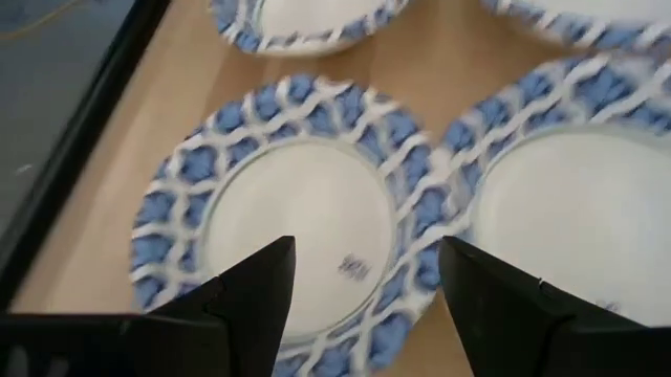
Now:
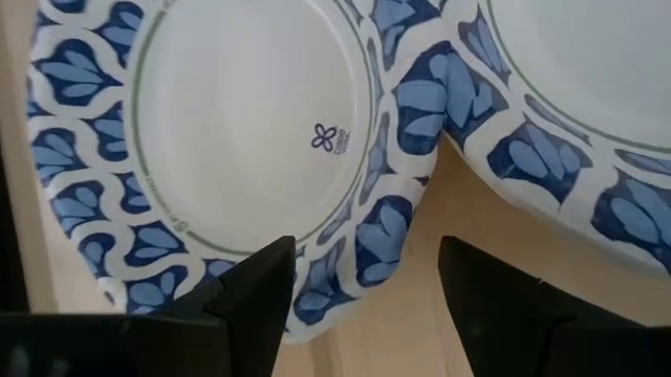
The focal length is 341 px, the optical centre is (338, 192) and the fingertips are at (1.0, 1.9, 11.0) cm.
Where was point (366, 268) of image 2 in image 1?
[376, 353]
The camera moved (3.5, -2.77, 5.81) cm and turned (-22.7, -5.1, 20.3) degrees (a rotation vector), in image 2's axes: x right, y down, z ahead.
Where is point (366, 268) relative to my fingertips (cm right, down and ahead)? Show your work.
Match in image 1: (376, 353)
Lens distortion: small
Without the rotation = (376, 353) rotated by (22.7, 5.1, -20.3) degrees = (429, 185)
Parallax in y = 185 - 268 = -83 px
Pixels from centre = 185 - 192 = -7 px
Depth = (focal length * move down - pixels from centre * move ahead) / parallax = (341 * (-2.77) - (-7) * 5.81) / (-83) = (-944.57 - (-40.67)) / (-83) = -903.9 / (-83) = 10.9 cm
Right of the camera = (x - centre x) * depth / focal length = (366 - 338) * 10.9 / 341 = 0.9 cm
Down from the camera = (y - centre y) * depth / focal length = (268 - 192) * 10.9 / 341 = 2.4 cm
Offset = (right, down, depth) - fingertips = (0.9, 2.4, 10.9) - (1.0, 1.9, 11.0) = (-0.1, 0.5, -0.1) cm
Between the fingers? yes
